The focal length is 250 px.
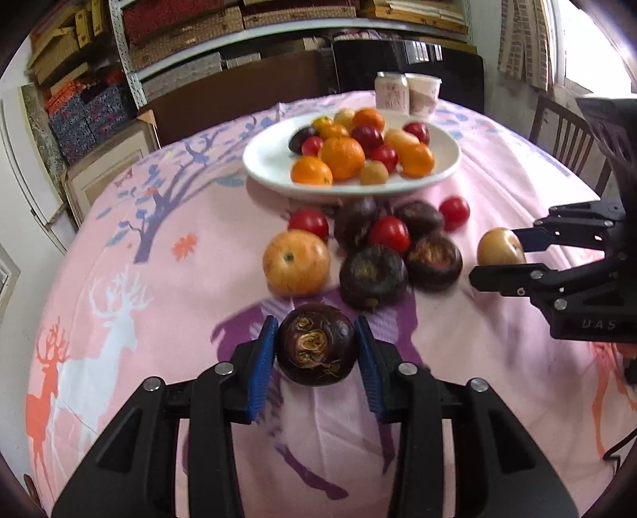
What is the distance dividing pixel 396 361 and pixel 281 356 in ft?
0.168

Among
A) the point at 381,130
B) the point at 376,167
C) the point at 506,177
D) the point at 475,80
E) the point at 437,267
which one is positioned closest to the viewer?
the point at 437,267

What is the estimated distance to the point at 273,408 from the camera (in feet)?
0.388

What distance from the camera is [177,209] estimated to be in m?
0.266

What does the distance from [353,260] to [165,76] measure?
125.8cm

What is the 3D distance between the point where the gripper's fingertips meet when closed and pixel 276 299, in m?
0.045

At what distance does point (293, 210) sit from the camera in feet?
0.743

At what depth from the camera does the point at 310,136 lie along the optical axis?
26.7cm

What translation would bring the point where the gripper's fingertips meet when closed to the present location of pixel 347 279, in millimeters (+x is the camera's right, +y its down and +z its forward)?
(20, -24, 19)

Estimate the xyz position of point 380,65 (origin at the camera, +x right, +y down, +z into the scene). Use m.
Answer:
(0.704, -2.111, 1.936)

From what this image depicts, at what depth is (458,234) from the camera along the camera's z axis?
183mm

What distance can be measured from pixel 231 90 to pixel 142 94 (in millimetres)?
457

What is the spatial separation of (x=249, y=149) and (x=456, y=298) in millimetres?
267

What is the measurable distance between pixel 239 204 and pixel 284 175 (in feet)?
0.190

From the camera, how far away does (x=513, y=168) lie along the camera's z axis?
0.236 m

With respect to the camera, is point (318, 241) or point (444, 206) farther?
point (444, 206)

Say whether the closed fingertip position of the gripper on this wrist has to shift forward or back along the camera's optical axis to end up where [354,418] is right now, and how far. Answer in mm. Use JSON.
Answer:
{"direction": "back", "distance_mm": 21}

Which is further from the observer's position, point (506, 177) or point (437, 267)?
point (506, 177)

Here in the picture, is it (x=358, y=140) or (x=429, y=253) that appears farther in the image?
(x=358, y=140)

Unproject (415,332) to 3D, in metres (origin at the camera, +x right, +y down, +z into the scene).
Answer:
(0.061, 0.043, 0.138)

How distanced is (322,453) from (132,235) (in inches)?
12.22

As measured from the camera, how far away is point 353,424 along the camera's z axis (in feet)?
0.354

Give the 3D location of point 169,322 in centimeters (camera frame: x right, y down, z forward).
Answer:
(-11.2, 4.6, 16.2)

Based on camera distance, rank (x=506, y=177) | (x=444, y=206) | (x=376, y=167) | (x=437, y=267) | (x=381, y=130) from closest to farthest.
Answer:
(x=437, y=267)
(x=444, y=206)
(x=376, y=167)
(x=506, y=177)
(x=381, y=130)

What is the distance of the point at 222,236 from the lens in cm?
21.6

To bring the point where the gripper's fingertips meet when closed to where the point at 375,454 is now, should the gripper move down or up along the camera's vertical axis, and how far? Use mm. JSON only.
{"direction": "down", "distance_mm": 64}

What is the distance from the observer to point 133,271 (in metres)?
0.204
